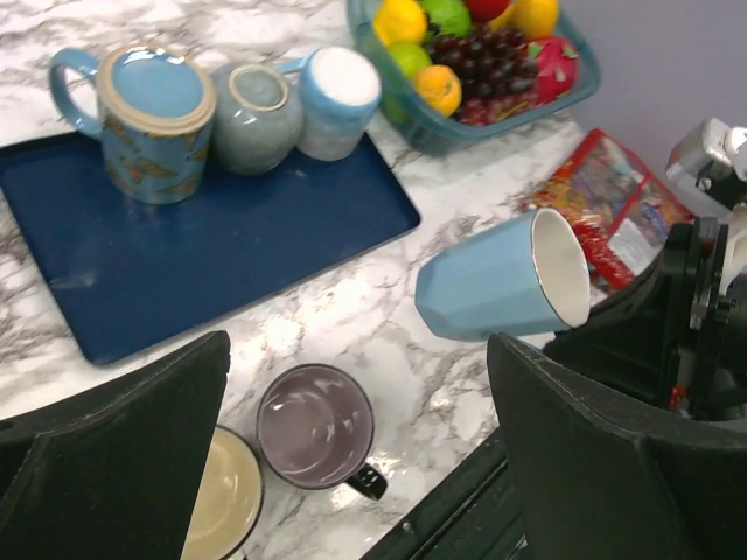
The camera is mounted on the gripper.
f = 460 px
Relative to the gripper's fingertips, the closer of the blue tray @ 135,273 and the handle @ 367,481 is the handle.
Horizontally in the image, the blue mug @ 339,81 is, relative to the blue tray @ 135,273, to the right.
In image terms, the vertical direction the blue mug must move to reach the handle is down.
